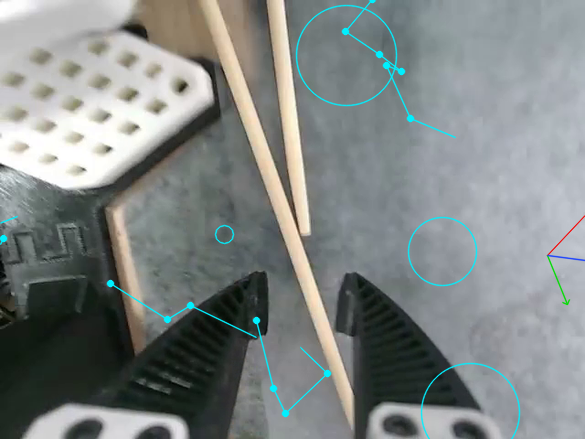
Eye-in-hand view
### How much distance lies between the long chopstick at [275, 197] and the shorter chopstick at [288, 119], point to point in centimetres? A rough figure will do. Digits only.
3

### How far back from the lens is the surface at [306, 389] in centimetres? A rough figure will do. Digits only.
16

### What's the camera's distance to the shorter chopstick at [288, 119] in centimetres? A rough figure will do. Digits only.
14

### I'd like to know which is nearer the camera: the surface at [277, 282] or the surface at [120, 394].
surface at [120, 394]

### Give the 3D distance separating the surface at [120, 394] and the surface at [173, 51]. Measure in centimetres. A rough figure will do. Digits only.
11

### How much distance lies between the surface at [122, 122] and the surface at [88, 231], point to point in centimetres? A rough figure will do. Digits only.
4

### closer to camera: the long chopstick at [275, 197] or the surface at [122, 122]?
surface at [122, 122]

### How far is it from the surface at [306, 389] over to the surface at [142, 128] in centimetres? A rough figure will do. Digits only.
11

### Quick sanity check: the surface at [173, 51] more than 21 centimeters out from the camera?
nope

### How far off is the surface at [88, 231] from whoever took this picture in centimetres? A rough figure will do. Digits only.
14

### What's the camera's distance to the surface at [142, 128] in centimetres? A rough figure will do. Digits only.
13

